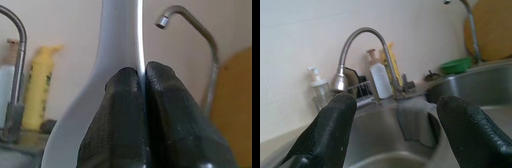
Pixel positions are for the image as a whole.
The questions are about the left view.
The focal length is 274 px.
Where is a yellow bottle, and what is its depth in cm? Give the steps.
Location: (39, 87)
Edges: (27, 83), (48, 89)
Size in the image = sqrt((48 - 27)**2 + (89 - 83)**2) = 22 px
True size ~ 4.7 cm
Depth = focal length * true size / size in the image = 274 * 4.7 / 22 = 58.5 cm
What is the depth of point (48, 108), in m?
0.654
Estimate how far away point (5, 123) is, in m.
0.522
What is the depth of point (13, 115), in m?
0.525
